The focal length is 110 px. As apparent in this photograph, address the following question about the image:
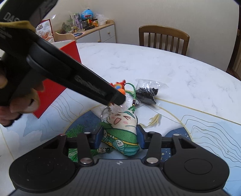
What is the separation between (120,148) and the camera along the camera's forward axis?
0.123 m

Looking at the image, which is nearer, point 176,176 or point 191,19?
point 176,176

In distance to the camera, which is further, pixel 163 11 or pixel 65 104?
pixel 163 11

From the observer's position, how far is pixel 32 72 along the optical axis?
7.9cm

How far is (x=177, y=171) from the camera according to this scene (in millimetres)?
44

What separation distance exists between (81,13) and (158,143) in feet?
4.399

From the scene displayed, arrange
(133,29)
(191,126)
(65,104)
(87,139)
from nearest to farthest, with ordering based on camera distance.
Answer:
(87,139), (191,126), (65,104), (133,29)

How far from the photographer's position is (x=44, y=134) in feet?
0.632

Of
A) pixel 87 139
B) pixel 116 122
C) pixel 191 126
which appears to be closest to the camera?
pixel 87 139

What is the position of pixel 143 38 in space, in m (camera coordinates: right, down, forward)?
(0.210, -0.550, 0.886)

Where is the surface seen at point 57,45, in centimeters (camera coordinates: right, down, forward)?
(-21.1, -18.7, 30.8)

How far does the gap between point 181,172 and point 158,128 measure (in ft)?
0.501

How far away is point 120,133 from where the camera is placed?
12.8 cm

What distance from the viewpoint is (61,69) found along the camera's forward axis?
6.5 cm

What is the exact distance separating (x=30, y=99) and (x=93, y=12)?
130.1 centimetres

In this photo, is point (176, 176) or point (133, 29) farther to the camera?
point (133, 29)

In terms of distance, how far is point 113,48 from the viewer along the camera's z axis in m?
0.466

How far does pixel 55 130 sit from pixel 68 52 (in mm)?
199

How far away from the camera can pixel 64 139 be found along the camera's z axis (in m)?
0.078

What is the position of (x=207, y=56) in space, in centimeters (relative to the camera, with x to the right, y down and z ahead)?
(86.2, -43.1, 79.5)

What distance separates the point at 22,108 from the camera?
8.9 centimetres

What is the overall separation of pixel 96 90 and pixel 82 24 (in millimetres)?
1072
